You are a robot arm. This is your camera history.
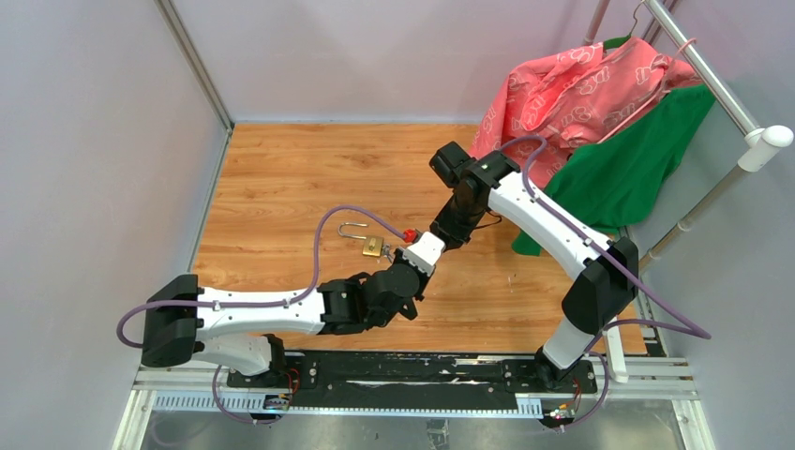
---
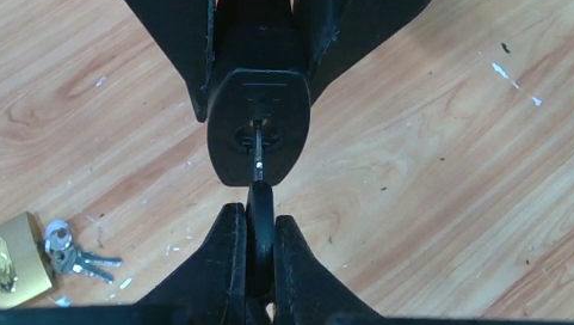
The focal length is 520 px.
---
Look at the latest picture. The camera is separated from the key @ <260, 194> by 134mm.
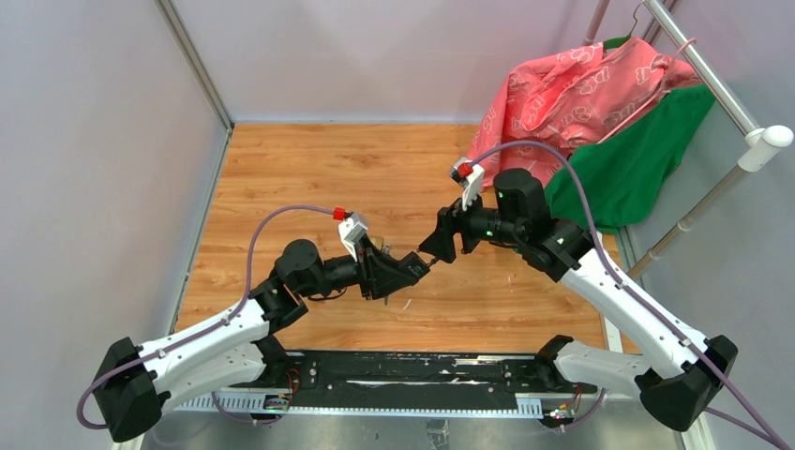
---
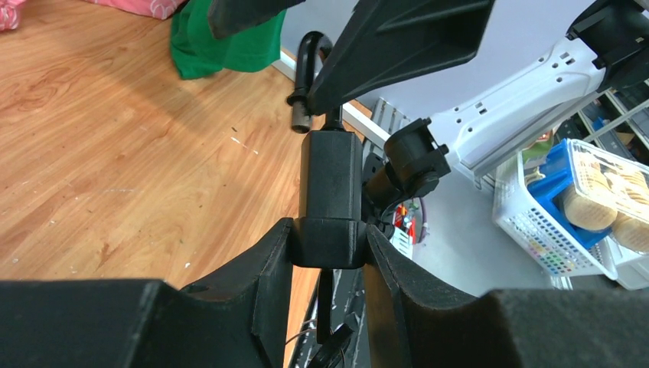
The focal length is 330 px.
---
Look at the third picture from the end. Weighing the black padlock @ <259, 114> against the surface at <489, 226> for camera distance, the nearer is the black padlock @ <259, 114>.
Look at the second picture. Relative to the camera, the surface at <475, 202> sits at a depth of 332mm.
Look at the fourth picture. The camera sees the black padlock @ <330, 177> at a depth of 116mm.
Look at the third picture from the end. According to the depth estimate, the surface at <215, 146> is 155mm from the camera.
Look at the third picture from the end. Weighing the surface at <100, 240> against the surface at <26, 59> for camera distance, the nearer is the surface at <100, 240>.
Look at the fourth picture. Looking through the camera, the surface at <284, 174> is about 471mm away.
